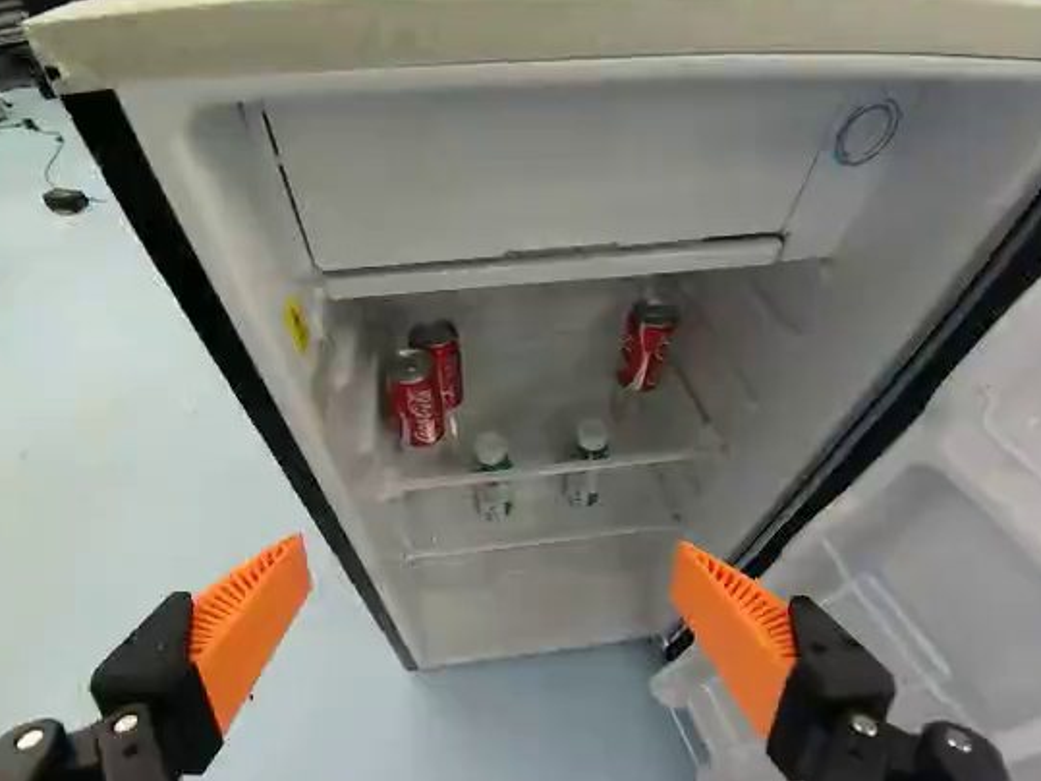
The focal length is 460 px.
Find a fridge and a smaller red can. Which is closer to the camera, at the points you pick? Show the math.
Fridge: pixel (839, 167), depth ≈ 30.0 cm
Smaller red can: pixel (435, 337), depth ≈ 51.4 cm
Compare the depths: 30.0 < 51.4
Closer to the camera: fridge
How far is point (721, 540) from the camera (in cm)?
56.4
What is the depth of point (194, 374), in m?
1.206
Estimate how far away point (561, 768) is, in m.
0.667
